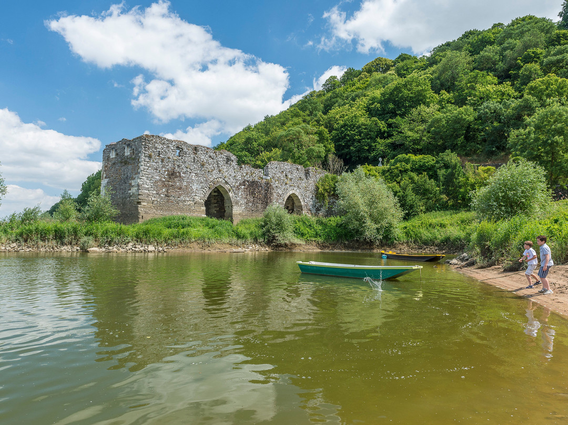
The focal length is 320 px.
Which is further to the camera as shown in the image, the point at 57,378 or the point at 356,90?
the point at 356,90

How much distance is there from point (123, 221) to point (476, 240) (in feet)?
62.1

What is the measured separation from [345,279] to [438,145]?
33823 millimetres

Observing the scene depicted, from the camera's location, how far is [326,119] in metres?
48.3

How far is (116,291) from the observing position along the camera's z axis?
6.70m

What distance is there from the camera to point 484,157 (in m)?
34.3

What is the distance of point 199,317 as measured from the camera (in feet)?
16.5

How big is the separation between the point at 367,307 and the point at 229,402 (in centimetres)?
396

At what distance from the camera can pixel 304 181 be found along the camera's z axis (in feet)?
95.1

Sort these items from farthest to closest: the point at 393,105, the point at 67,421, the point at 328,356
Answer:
the point at 393,105, the point at 328,356, the point at 67,421

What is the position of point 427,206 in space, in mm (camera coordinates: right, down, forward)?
(12950, -547, 28766)

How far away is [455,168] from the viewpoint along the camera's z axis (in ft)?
97.5

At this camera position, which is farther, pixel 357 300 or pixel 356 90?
pixel 356 90

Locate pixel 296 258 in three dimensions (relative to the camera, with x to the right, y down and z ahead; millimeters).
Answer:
(648, 2415, 16703)

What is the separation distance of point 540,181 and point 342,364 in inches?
666

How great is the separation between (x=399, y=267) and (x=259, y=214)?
1744 cm

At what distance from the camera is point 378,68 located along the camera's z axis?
221 feet

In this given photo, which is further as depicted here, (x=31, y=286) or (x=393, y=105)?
(x=393, y=105)

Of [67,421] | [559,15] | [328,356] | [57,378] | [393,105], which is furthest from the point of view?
[559,15]

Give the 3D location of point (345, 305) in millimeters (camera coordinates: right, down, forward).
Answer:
(1178, 1780, 6070)

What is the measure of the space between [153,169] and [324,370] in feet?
62.2

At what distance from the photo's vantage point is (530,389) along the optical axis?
2.91 m

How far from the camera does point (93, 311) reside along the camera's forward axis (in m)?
5.20
